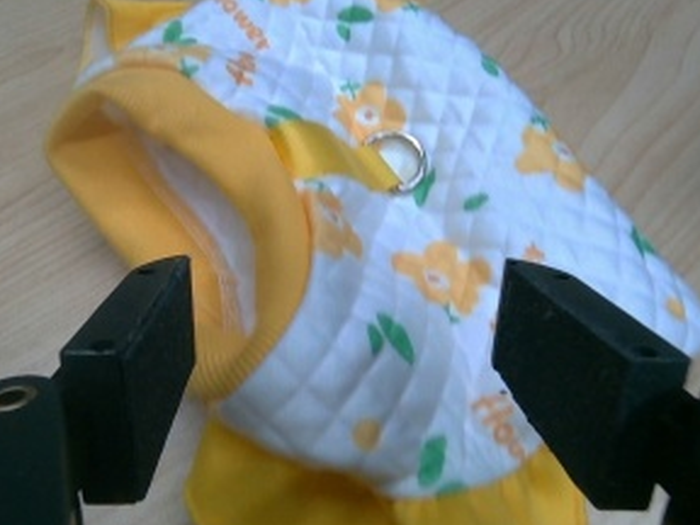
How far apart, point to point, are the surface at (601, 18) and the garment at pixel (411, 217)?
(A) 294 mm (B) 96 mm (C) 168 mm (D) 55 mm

(C) 168 mm

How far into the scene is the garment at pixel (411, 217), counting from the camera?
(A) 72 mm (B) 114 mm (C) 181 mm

(C) 181 mm

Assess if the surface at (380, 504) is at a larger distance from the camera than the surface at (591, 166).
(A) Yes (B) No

(B) No

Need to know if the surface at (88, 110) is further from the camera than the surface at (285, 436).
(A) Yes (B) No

(A) Yes

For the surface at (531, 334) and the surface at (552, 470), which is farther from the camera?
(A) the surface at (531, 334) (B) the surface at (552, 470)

(B) the surface at (552, 470)

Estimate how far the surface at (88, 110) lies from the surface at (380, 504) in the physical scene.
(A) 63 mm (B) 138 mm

(B) 138 mm

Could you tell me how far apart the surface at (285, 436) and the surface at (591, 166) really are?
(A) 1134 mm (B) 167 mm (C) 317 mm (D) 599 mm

(B) 167 mm

